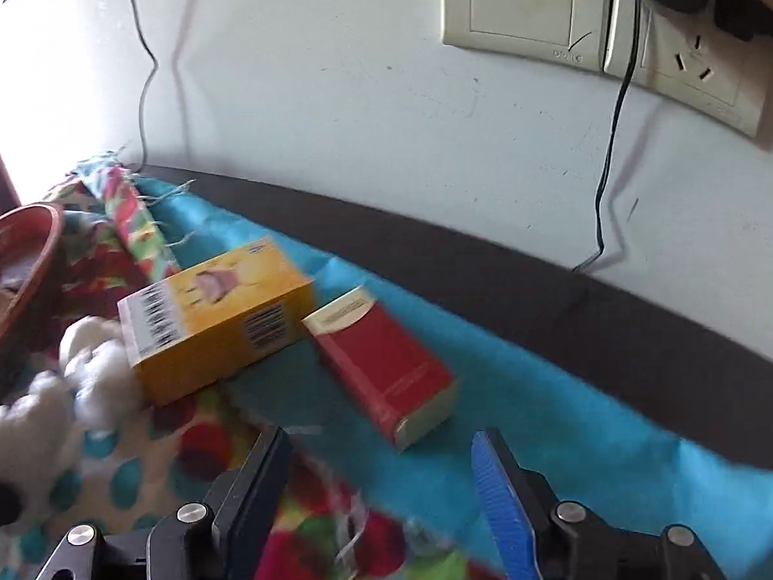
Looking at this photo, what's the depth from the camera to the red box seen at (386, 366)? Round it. 14cm.
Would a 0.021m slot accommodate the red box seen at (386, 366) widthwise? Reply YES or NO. NO.
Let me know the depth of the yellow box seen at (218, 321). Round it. 15cm.
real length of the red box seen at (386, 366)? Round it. 7cm.
